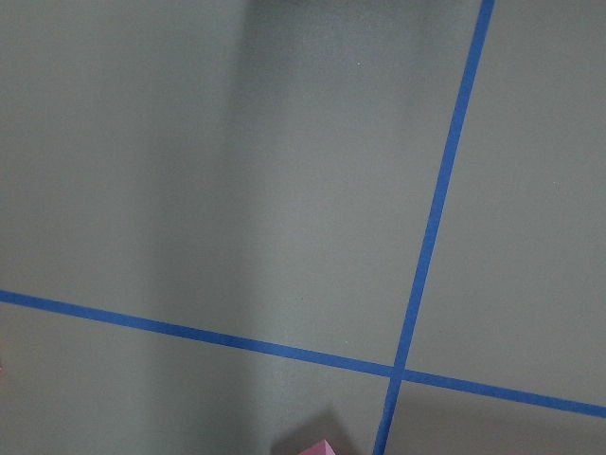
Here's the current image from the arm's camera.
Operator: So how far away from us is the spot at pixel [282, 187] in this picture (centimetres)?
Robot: 36.4 centimetres
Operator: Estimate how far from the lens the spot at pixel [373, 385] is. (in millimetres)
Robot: 383 millimetres
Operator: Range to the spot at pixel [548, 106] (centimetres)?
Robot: 35.8 centimetres
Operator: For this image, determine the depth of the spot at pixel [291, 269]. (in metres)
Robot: 0.372 metres
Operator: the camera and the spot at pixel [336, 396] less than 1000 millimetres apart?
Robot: yes
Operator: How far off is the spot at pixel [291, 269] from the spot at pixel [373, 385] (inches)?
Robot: 4.9 inches
